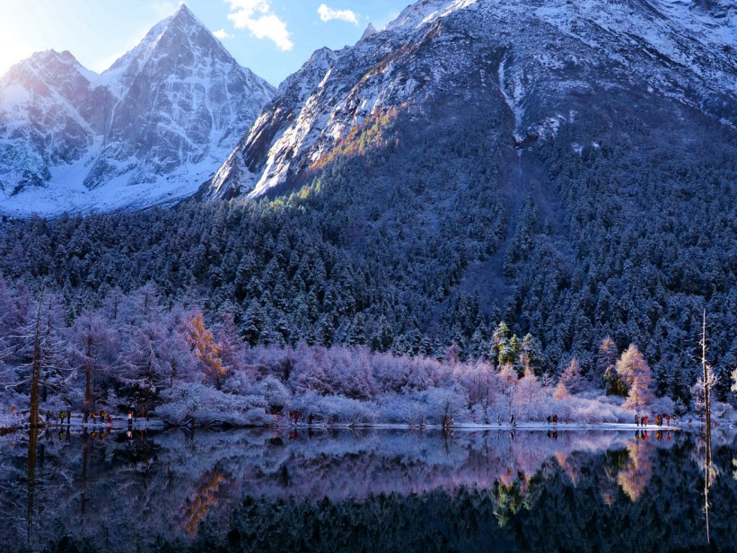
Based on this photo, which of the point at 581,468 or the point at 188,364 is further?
the point at 188,364

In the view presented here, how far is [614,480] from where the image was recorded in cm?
2879

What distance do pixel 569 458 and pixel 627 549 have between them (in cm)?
2335

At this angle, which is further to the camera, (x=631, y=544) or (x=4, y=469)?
(x=4, y=469)

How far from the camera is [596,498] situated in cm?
2390

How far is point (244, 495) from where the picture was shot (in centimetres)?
2436

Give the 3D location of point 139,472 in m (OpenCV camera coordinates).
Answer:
(-10.12, 8.68, 30.36)

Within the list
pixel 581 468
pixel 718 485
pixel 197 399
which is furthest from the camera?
pixel 197 399

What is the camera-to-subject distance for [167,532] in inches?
715

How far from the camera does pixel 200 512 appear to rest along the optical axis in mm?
21104

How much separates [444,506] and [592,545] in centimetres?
634

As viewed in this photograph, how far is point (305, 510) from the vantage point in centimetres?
2167

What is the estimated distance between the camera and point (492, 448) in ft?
154

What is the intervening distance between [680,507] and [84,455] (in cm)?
2947

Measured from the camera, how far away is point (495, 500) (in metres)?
23.9

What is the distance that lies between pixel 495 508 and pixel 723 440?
4384 cm

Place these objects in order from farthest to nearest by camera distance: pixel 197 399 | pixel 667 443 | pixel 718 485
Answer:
pixel 197 399, pixel 667 443, pixel 718 485

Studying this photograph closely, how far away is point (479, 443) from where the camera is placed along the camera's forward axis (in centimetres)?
5212

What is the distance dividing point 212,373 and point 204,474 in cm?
4108

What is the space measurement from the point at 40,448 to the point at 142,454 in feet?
24.0

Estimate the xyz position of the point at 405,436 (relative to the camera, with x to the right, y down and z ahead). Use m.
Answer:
(3.13, 13.71, 58.98)

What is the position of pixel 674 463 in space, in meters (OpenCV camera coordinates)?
(16.09, 9.86, 36.49)

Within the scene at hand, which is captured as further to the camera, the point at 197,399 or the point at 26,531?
the point at 197,399
